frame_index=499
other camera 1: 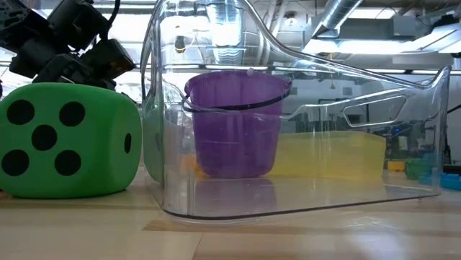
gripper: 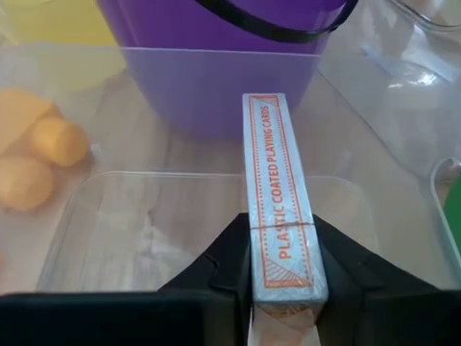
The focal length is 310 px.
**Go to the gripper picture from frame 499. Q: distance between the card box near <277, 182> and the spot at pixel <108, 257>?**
roughly 113 mm

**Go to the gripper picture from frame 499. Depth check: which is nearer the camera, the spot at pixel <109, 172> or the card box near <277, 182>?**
the card box near <277, 182>

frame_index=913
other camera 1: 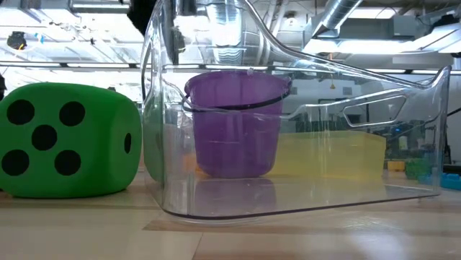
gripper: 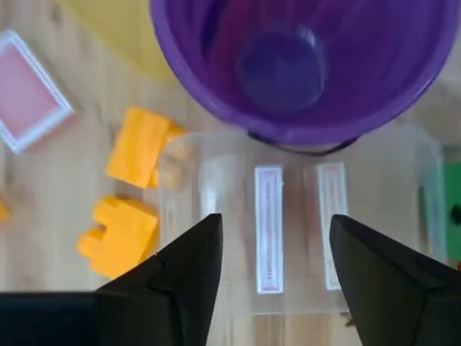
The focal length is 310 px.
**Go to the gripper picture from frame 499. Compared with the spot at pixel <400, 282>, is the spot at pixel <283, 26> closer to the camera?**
nope

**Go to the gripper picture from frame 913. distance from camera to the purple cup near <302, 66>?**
roughly 288 mm

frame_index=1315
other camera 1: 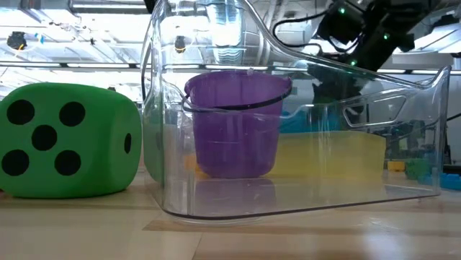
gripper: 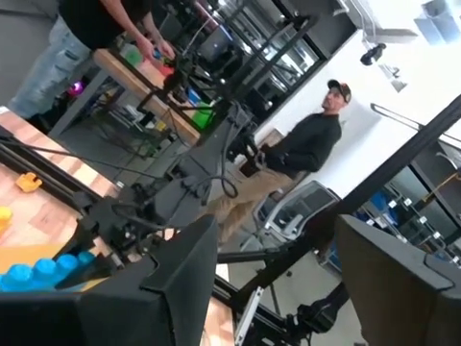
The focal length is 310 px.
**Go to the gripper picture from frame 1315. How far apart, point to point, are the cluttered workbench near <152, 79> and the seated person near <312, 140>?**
roughly 1255 mm

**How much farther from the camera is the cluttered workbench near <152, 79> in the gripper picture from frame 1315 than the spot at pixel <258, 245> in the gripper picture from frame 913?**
1836 mm

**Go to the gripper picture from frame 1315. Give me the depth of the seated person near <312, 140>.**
roughly 2418 mm

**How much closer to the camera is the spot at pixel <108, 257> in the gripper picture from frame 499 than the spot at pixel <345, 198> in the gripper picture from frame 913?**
53 mm

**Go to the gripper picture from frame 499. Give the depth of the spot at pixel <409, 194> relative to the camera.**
roughly 187 mm

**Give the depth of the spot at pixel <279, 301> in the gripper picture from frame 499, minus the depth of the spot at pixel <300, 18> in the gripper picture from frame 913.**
-208 mm

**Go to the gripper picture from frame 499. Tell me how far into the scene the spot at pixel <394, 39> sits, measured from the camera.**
roughly 282 mm

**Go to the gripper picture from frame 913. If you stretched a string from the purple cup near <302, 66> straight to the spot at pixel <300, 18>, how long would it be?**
roughly 42 mm

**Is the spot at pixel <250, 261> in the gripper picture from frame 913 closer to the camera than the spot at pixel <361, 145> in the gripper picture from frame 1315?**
yep

